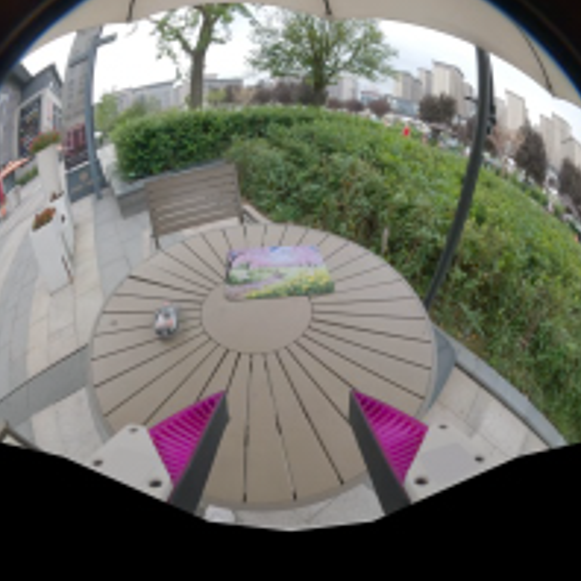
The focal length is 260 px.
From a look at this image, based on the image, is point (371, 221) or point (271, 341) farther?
point (371, 221)

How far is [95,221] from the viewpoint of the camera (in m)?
2.73

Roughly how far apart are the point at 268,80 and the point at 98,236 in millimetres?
4985

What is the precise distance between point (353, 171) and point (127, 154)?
2.91m

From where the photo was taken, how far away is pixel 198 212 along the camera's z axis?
121.2 cm

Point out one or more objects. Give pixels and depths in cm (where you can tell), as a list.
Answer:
- round slatted table (315, 368): 46.2 cm
- green hedge (432, 192)
- slatted chair (198, 198): 118.8 cm
- flat purple-and-green mat (280, 268): 68.2 cm

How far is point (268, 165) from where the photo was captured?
2476 mm

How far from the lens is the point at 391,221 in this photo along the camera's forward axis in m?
1.83

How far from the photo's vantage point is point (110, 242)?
2303 mm

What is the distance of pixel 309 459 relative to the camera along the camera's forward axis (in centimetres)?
33.1

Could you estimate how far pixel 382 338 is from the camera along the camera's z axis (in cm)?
51.6

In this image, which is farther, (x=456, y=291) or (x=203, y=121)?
(x=203, y=121)

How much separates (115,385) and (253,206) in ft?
8.80

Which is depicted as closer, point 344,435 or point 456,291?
point 344,435

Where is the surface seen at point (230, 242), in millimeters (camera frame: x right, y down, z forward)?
(-189, -153, 783)

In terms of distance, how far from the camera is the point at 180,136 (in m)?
2.84

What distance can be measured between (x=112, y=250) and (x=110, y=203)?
68.51 inches

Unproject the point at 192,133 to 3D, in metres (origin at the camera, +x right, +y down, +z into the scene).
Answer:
(-1.377, -2.220, 2.915)
